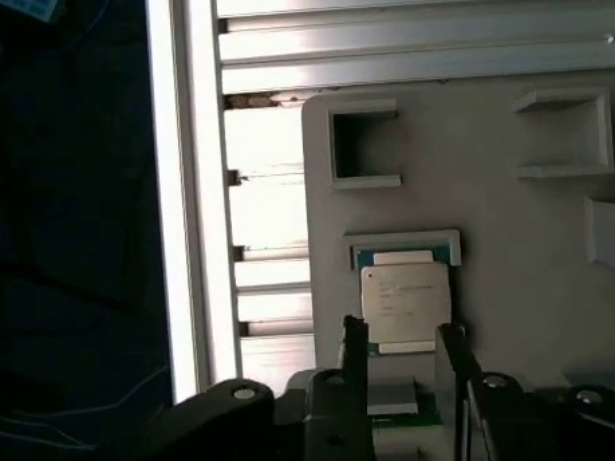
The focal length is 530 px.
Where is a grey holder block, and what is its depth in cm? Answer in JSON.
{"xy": [567, 119], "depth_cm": 26.8}
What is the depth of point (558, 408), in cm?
10.8
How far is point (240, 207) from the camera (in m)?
0.279
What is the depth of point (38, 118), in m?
1.119
